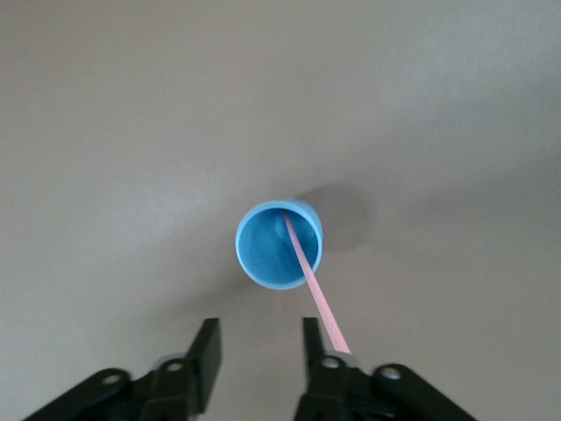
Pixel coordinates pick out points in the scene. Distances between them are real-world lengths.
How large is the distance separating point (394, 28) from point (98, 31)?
35.0 cm

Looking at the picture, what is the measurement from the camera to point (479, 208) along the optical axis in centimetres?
36.2

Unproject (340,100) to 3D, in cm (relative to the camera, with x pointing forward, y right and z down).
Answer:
(37.2, 6.3, -12.2)

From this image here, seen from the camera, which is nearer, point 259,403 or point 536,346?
point 536,346

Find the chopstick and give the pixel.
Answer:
(315,281)

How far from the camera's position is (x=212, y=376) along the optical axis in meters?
0.14

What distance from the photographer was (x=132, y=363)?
0.48m

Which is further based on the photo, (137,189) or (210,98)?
(137,189)

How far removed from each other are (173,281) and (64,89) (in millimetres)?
286

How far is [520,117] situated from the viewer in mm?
339

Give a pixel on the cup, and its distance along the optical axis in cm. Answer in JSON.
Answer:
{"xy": [279, 246], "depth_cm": 37.3}

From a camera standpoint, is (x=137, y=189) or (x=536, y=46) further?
(x=137, y=189)

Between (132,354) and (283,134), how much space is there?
375 millimetres

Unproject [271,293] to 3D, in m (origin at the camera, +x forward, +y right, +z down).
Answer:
(0.427, -0.014, 0.103)

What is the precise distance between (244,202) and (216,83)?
0.468ft

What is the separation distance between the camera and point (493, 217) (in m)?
0.36

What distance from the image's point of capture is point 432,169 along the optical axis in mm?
365

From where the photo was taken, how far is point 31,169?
45.7cm

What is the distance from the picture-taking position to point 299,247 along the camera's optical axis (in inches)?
12.66
